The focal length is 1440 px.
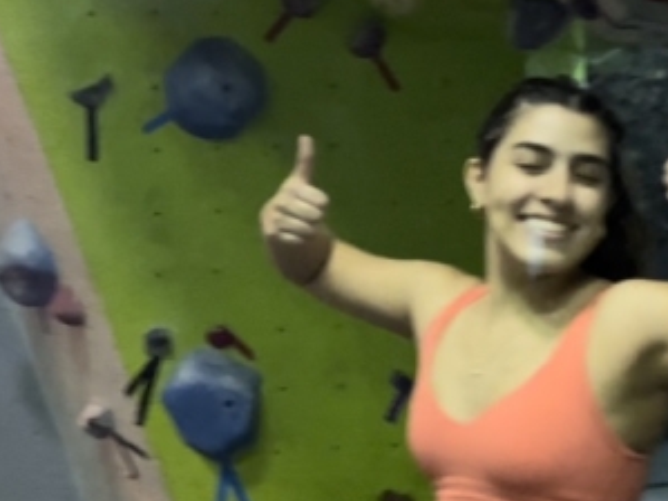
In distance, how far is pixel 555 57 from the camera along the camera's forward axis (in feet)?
11.7

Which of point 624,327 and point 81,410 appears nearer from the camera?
point 624,327

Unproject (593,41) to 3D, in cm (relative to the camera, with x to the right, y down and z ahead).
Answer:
(56, -45, 312)

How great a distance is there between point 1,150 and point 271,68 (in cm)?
49

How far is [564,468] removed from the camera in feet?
4.63

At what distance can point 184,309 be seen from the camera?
251 centimetres

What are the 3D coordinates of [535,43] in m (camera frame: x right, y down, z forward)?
(0.35, -0.36, 2.53)

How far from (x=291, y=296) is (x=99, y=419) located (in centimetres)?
41

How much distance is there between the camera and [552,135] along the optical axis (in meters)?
1.50

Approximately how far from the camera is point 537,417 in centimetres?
142

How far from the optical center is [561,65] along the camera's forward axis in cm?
362

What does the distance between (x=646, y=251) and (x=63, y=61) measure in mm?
1202

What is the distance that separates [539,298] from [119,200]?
3.65 ft

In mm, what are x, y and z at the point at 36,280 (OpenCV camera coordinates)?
(-499, 51, 2405)

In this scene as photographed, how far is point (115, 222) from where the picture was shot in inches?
96.8

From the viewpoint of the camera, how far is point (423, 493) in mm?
2717

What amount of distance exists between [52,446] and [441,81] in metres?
0.98

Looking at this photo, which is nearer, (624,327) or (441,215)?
(624,327)

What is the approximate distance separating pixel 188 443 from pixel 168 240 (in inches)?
13.8

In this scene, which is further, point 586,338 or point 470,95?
point 470,95

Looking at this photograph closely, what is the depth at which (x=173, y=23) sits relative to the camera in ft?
8.17
